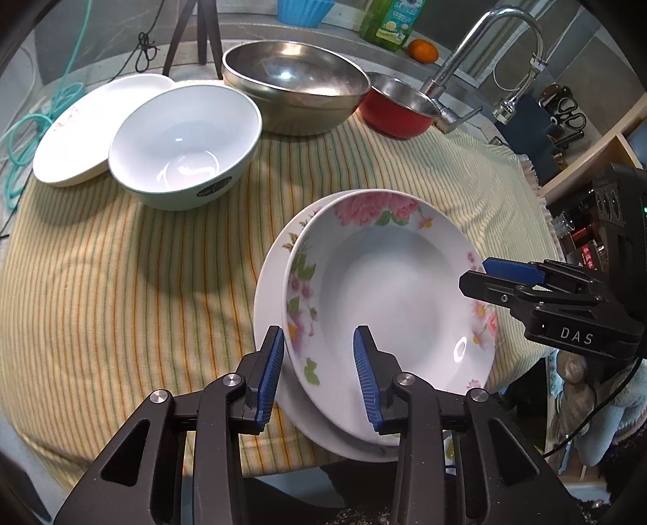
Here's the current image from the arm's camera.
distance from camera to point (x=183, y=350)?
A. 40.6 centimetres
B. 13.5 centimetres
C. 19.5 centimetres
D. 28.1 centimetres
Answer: B
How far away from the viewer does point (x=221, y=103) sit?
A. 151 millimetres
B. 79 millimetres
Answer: A
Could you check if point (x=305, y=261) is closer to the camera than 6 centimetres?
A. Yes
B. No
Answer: B
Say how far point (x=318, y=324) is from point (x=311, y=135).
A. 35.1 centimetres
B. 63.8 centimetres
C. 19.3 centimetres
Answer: C
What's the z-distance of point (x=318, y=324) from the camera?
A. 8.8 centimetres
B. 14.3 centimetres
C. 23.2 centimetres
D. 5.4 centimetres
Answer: B
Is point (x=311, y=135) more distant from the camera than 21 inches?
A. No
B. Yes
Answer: A
